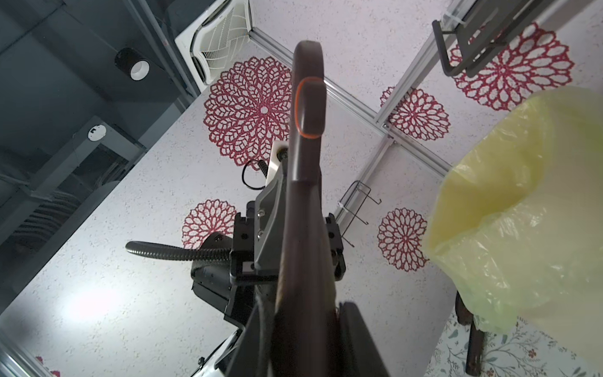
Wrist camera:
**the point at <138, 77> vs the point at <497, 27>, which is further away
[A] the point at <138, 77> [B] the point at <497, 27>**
A

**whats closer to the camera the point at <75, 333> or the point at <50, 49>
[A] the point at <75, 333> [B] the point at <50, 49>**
A

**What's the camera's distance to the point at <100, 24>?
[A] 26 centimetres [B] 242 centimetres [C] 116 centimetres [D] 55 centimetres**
B

